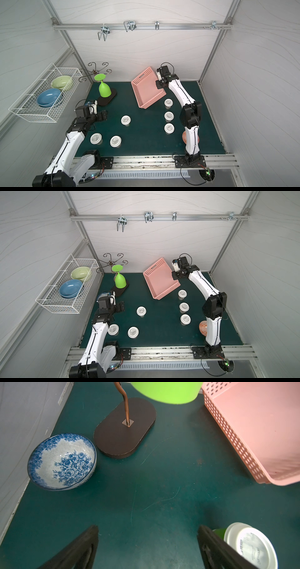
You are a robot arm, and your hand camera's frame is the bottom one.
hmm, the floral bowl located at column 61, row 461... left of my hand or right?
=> Left
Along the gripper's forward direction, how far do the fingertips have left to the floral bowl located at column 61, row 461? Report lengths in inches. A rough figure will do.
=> ~6 inches
